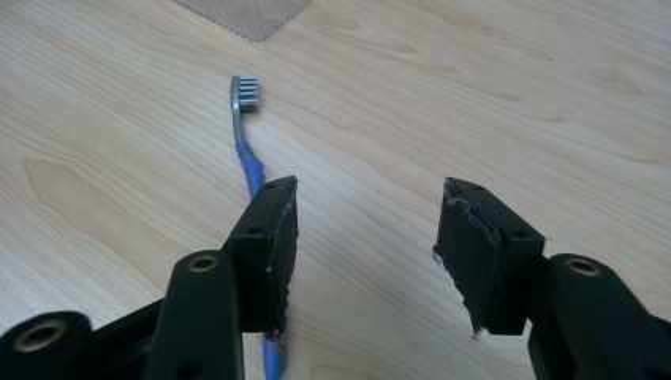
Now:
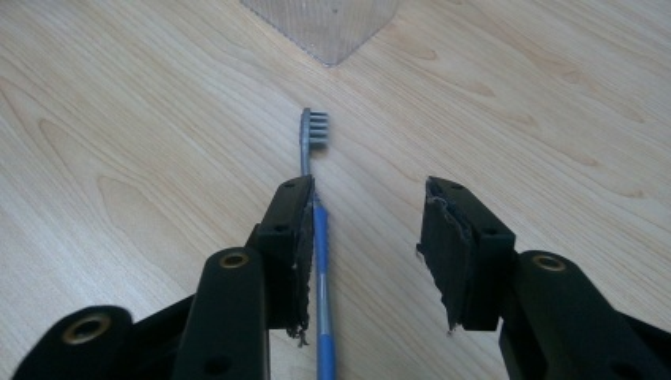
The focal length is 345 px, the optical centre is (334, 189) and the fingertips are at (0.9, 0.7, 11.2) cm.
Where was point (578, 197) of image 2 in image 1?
[504, 127]
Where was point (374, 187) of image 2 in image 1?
[308, 140]
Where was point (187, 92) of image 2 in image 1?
[118, 77]
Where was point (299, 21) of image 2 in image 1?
[226, 8]
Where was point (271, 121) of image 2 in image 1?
[203, 94]
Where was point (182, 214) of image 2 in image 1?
[116, 184]
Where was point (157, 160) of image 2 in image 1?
[88, 139]
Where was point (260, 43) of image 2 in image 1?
[189, 30]
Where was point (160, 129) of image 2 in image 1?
[91, 112]
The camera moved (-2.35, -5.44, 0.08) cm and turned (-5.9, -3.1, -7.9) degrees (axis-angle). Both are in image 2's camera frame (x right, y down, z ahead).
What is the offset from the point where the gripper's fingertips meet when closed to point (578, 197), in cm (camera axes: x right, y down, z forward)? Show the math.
In image 1: (504, 127)
Lens distortion: small
With the camera's turn undone = (504, 127) rotated by (5.9, 3.1, 7.9) degrees = (542, 114)
Parallax in y = 114 - 197 = -83 px
Pixels from centre = 114 - 189 = -75 px
Depth = (focal length * move down - pixels from centre * move ahead) / parallax = (345 * (-5.44) - (-75) * 0.08) / (-83) = (-1876.8 - (-6)) / (-83) = -1870.8 / (-83) = 22.5 cm
Right of the camera = (x - centre x) * depth / focal length = (578 - 334) * 22.5 / 345 = 15.9 cm
Down from the camera = (y - centre y) * depth / focal length = (197 - 189) * 22.5 / 345 = 0.5 cm
From the fingertips = (right, down, depth) - fingertips = (15.9, 0.5, 22.5) - (0.9, 0.7, 11.2) = (15.0, -0.2, 11.3) cm
Would closing now pinch that exact spot? no
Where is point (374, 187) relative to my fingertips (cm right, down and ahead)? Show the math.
In image 1: (308, 140)
Lens distortion: small
With the camera's turn undone = (308, 140) rotated by (5.9, 3.1, 7.9) degrees = (336, 101)
Parallax in y = 101 - 187 = -86 px
Pixels from centre = 101 - 189 = -88 px
Depth = (focal length * move down - pixels from centre * move ahead) / parallax = (345 * (-5.44) - (-88) * 0.08) / (-86) = (-1876.8 - (-7.04)) / (-86) = -1869.76 / (-86) = 21.7 cm
Right of the camera = (x - centre x) * depth / focal length = (374 - 334) * 21.7 / 345 = 2.5 cm
Down from the camera = (y - centre y) * depth / focal length = (187 - 189) * 21.7 / 345 = -0.1 cm
From the fingertips = (right, down, depth) - fingertips = (2.5, -0.1, 21.7) - (0.9, 0.7, 11.2) = (1.6, -0.8, 10.5) cm
Would closing now pinch that exact spot? no
